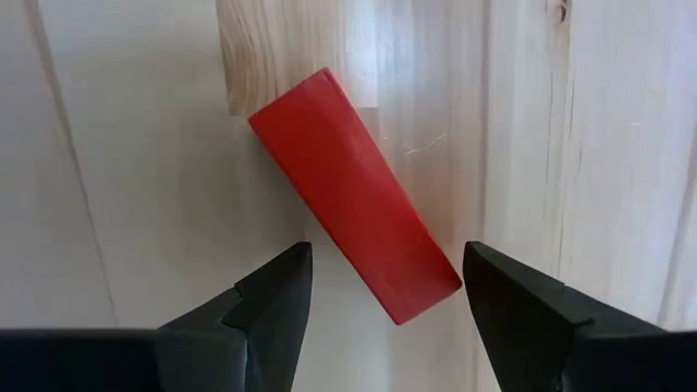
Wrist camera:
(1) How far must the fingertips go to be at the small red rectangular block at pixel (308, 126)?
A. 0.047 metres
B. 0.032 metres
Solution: A. 0.047 metres
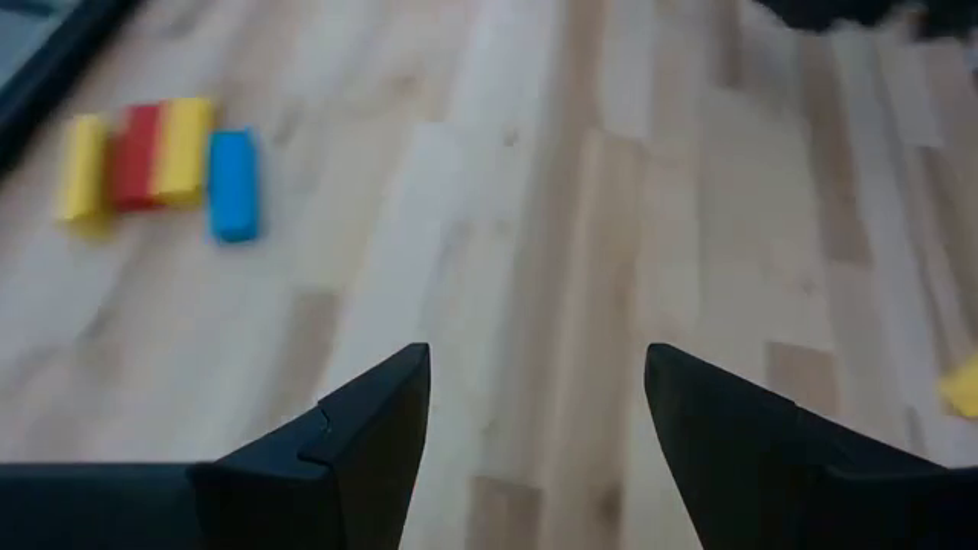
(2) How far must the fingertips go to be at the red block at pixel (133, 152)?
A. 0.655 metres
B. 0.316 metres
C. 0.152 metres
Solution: B. 0.316 metres
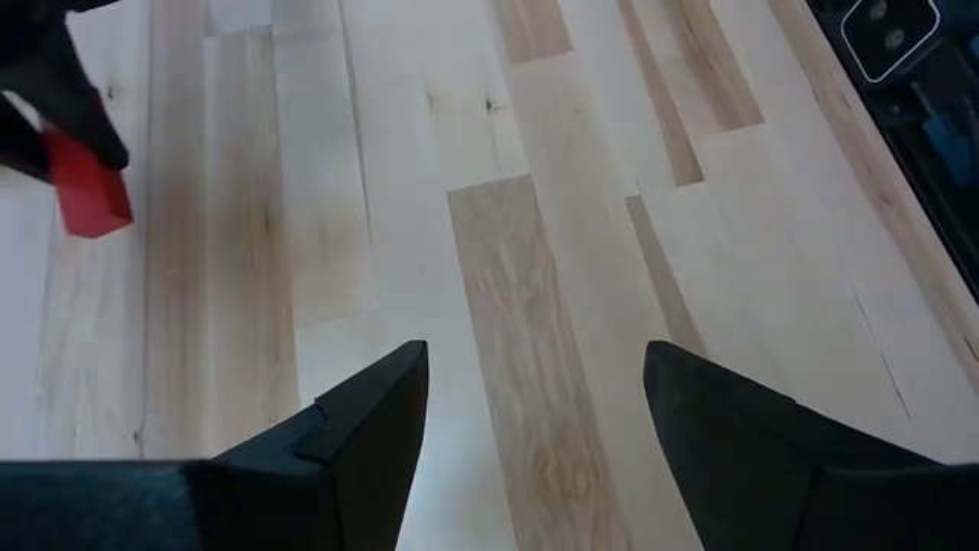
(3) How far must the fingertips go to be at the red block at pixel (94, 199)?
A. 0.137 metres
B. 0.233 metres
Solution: B. 0.233 metres
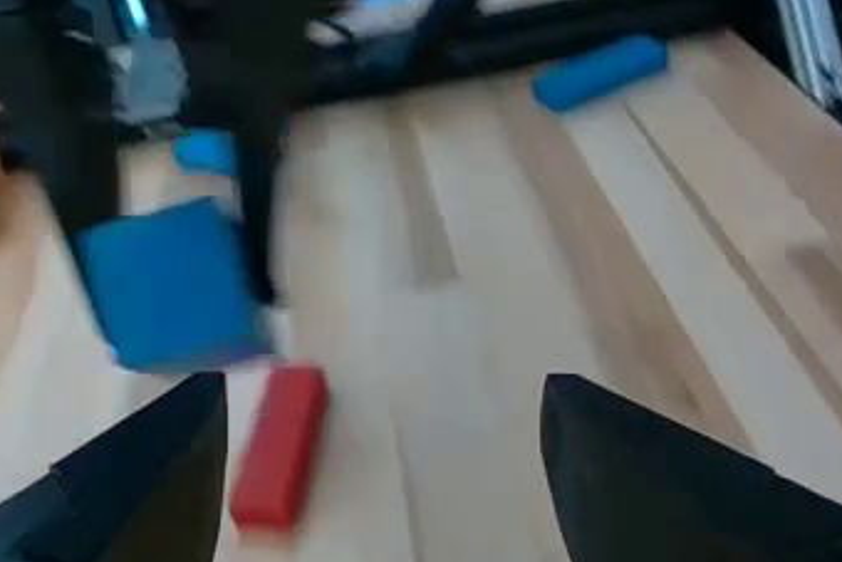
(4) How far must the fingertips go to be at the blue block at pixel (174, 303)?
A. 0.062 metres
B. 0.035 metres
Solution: A. 0.062 metres
